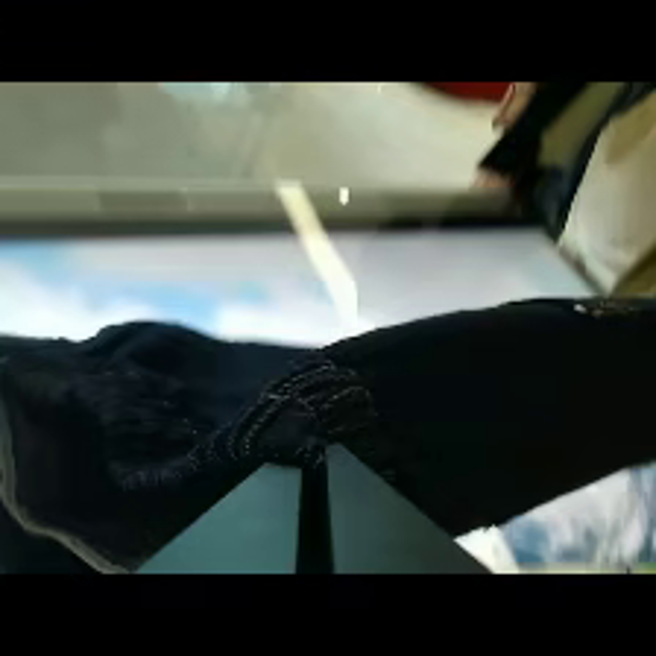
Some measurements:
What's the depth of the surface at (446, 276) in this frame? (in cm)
99.7 cm, roughly.
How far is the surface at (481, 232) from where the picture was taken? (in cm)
The depth is 109.2 cm.
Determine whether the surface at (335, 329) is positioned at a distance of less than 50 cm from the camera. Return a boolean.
false
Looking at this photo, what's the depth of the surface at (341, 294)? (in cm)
It's 90.7 cm away.
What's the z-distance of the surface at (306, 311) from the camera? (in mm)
Maybe 869 mm.
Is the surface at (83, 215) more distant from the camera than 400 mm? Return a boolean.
true
